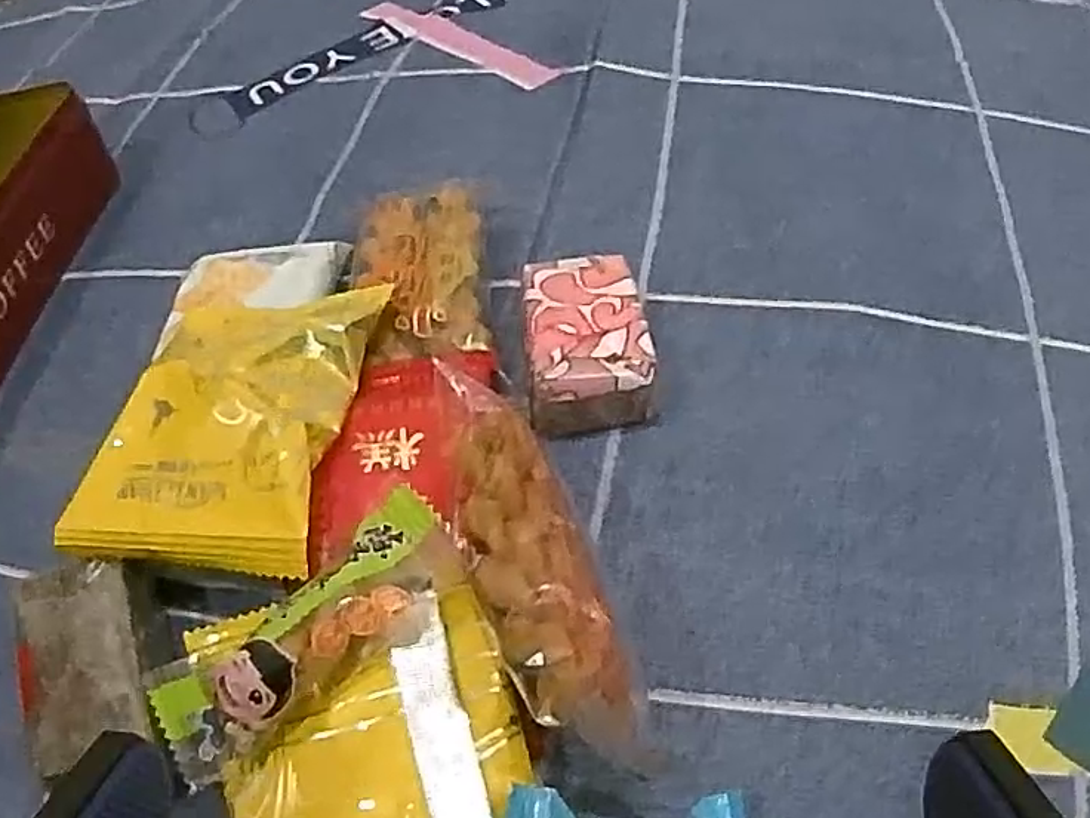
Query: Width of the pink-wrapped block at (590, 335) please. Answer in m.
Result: around 0.033 metres
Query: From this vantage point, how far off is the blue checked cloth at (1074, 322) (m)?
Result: around 0.253 metres
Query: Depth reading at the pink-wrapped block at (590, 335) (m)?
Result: around 0.237 metres
